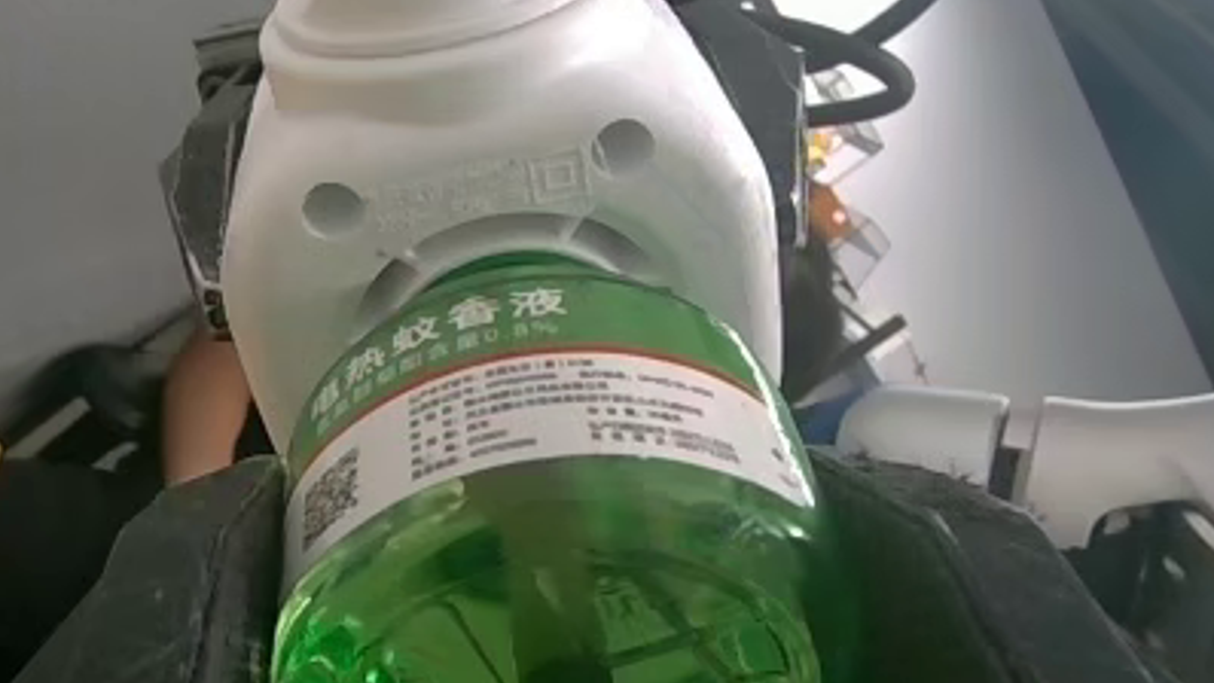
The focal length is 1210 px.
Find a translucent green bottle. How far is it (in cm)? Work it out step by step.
Pixel: (559, 571)
Edge pixels: (287, 542), (831, 584)
Size in the image = sqrt((831 - 287)**2 + (584 - 542)**2) = 546 px
Real size ~ 3.6 cm
Depth = focal length * real size / size in the image = 1210 * 3.6 / 546 = 8.0 cm
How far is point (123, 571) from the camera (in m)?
0.08
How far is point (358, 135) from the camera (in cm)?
10.3
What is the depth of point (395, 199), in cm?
10.5
